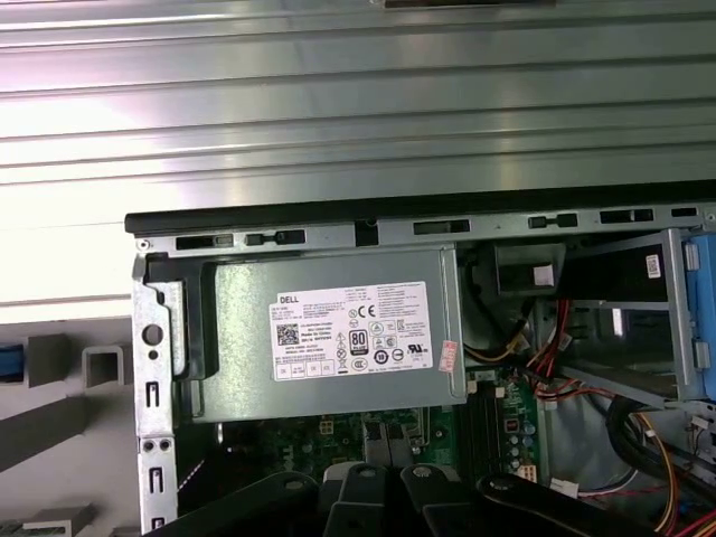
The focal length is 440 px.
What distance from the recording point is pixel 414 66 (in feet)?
1.252

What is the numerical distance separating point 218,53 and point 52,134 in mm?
158

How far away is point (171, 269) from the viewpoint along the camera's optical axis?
8.02 inches

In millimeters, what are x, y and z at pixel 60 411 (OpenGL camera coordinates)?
(-222, -102, -327)

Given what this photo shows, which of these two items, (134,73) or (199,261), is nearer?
(199,261)

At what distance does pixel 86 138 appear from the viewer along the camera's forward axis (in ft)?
1.221

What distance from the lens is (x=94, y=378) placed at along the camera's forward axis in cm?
32.6

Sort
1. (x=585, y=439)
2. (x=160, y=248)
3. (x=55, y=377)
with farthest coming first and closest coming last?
(x=585, y=439), (x=55, y=377), (x=160, y=248)

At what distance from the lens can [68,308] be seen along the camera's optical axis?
14.35 inches

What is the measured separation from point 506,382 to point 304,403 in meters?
0.203

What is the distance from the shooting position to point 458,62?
383 mm

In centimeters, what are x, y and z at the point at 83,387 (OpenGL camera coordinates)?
(-22.3, -9.2, -35.6)

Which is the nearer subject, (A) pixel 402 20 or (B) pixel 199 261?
(B) pixel 199 261

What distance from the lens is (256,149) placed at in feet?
1.230

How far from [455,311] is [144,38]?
0.358 metres

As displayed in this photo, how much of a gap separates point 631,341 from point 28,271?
1.661 feet

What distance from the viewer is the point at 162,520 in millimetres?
194

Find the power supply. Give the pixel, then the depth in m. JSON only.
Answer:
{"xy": [336, 337], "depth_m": 0.215}
